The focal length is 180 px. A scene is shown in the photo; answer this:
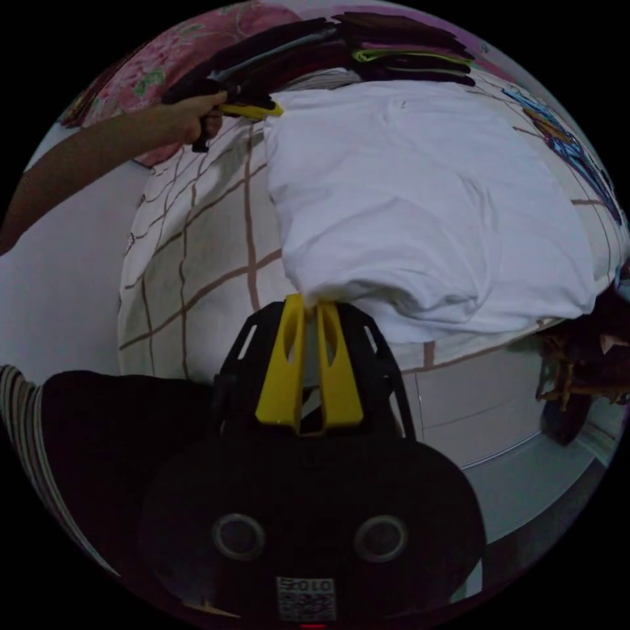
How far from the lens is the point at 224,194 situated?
0.389 metres

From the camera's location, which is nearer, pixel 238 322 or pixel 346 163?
pixel 346 163

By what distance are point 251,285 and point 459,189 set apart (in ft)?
1.255

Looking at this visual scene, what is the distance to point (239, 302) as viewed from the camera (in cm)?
33.1

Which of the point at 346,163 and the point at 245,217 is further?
the point at 245,217

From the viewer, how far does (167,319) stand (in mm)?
445

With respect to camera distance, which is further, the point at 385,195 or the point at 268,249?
the point at 268,249

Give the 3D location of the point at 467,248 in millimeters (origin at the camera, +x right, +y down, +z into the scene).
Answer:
(196, -95, 180)

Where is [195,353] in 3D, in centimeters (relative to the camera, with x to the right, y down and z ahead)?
(-28.5, 7.4, 37.8)

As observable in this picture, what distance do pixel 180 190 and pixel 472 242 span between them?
36.88 inches

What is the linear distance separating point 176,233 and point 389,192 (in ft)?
2.076

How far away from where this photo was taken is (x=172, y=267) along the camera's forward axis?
447 mm

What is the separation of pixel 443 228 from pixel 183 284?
1.873ft

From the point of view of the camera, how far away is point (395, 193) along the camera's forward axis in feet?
0.660

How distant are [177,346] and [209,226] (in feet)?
1.090

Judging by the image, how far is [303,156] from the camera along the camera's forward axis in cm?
25.4

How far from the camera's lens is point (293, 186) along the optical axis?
0.260m

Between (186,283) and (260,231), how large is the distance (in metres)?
0.260

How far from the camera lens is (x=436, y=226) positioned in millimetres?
185

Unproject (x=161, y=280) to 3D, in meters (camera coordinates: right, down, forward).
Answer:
(-0.509, -0.136, 0.467)

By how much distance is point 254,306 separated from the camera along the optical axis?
1.036 ft
